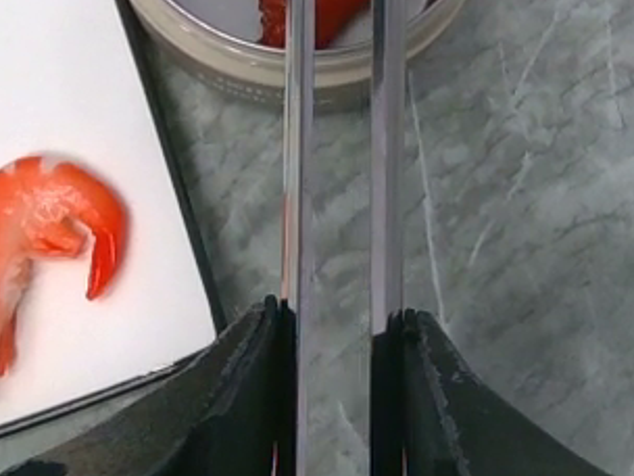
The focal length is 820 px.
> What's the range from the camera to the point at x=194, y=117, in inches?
10.9 in
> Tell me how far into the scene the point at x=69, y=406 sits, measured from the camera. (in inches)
9.7 in
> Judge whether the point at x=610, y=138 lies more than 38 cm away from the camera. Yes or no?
No
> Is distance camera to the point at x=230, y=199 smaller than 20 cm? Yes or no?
No
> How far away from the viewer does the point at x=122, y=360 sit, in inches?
9.7 in
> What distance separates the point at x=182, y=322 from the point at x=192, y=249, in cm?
2.2 cm
